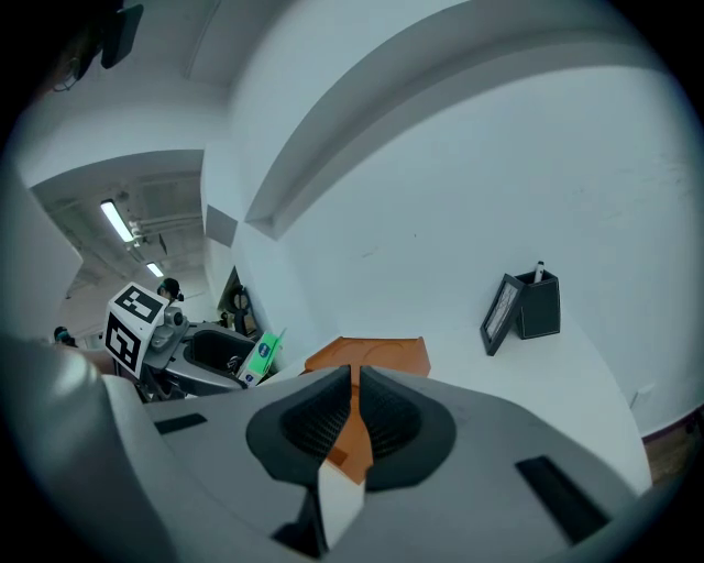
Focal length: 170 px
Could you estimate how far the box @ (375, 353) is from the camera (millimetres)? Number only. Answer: 344
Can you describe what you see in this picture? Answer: A wide-angle view past a gripper's black fingers shows a white table against a white wall, with an orange-brown tray, a black pen holder and a dark-framed item leaning on it, while another device with black-and-white markers and a green-and-white item are at the left.
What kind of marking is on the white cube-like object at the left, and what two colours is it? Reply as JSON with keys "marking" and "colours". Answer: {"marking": "square fiducial-style markers", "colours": ["black", "white"]}
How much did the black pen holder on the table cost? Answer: I can't tell its price from a photo.
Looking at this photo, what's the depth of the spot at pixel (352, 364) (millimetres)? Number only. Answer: 330
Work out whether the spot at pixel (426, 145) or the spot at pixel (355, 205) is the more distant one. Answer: spot at pixel (355, 205)
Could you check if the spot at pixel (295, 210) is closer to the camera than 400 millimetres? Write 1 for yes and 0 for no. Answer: 0
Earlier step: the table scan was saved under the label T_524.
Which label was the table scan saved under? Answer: T_524
